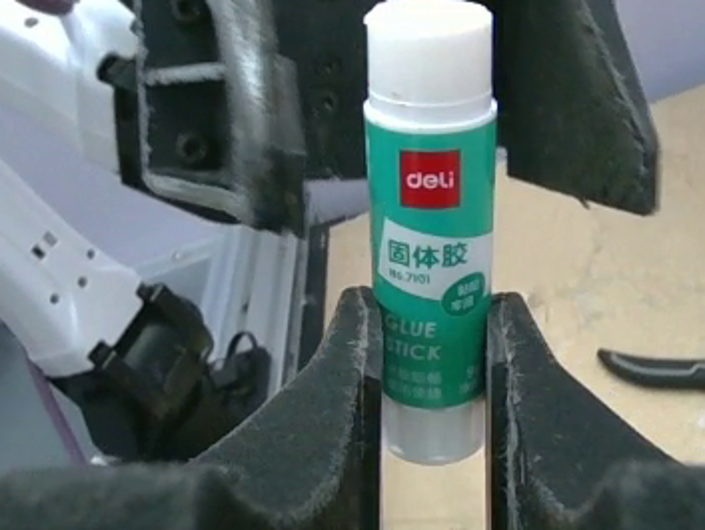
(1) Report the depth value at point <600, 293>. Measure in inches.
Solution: 22.9 inches
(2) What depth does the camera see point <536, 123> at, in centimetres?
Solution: 17.5 centimetres
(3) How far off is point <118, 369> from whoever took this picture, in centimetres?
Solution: 52.0 centimetres
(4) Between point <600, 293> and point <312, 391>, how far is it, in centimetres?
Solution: 51.1 centimetres
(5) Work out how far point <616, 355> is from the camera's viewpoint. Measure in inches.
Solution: 20.7 inches
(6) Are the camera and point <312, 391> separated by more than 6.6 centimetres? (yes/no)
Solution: yes
